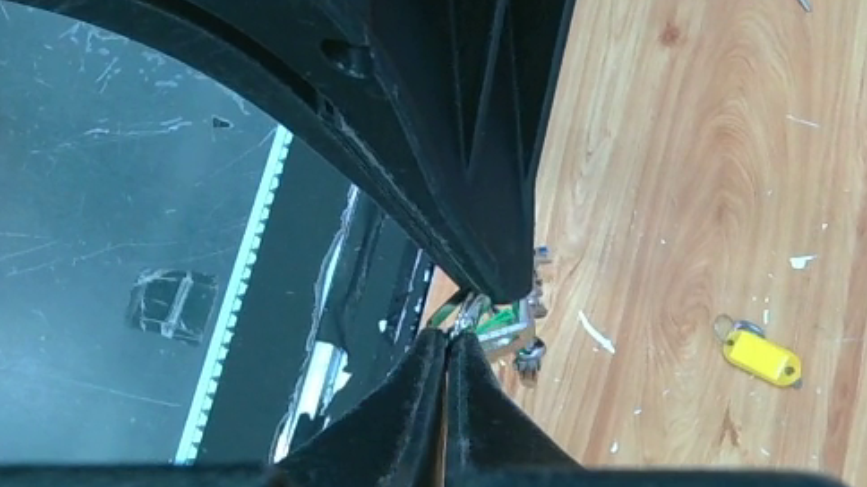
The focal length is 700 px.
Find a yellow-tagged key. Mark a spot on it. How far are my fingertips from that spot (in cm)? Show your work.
Where the fingertips would meet: pixel (447, 350), depth ≈ 14.9 cm
Yellow-tagged key: pixel (747, 351), depth ≈ 42.8 cm
Forward = object depth - fingertip depth = 42.8 - 14.9 = 27.9 cm
Right of the fingertips ≈ 17.2 cm
Down from the fingertips ≈ 3.8 cm
Straight-line distance = sqrt(forward^2 + right^2 + down^2) = sqrt(27.9^2 + 17.2^2 + 3.8^2) = 33.0 cm
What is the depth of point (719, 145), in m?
0.46
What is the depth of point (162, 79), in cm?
49.4
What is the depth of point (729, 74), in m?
0.47
